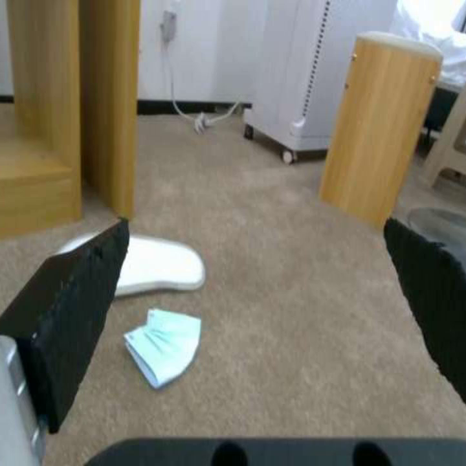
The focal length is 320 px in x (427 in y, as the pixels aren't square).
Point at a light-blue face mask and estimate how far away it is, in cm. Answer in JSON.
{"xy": [166, 343], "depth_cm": 48.0}
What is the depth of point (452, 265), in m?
0.090
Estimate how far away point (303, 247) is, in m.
0.830
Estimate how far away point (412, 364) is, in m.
0.582
